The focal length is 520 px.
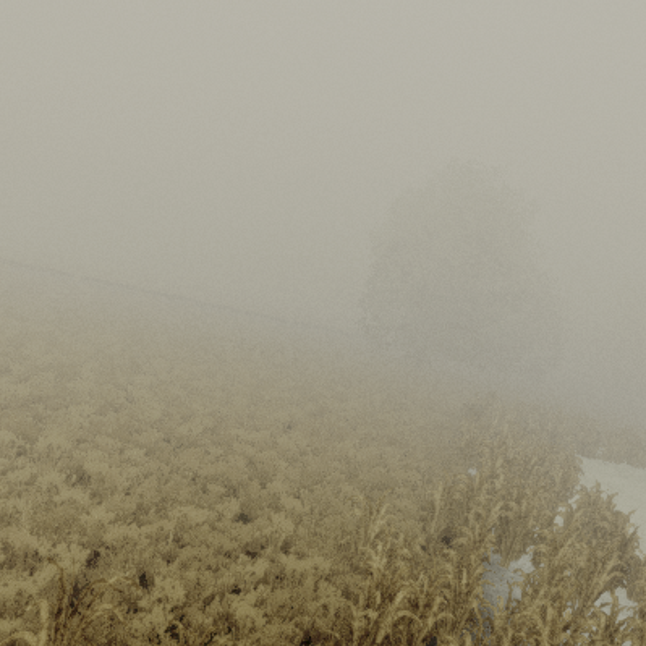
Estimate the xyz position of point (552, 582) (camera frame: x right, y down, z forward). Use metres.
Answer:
(4.05, 4.57, 8.43)

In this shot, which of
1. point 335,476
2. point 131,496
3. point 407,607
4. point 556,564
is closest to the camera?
point 407,607

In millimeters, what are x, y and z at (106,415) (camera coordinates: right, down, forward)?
(-5830, 2602, 15127)

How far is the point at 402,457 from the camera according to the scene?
55.6ft

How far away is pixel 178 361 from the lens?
2382 cm

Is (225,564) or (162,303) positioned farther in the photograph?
(162,303)

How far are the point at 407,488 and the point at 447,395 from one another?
64.8ft

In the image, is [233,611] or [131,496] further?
[131,496]

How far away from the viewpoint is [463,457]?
17283 millimetres

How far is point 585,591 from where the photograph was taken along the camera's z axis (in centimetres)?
903

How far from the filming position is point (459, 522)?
463 inches

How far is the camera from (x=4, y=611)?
680cm

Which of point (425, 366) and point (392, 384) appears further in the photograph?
point (425, 366)

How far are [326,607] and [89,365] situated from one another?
44.5 ft

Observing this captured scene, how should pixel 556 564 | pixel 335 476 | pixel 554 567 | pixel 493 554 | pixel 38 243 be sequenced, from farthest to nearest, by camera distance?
pixel 38 243
pixel 335 476
pixel 493 554
pixel 556 564
pixel 554 567

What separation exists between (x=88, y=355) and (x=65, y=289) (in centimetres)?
1956

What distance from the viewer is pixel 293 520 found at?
35.6 ft

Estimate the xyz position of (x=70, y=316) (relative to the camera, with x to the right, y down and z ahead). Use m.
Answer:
(-12.10, -0.20, 27.42)

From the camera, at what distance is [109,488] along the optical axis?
1041 cm
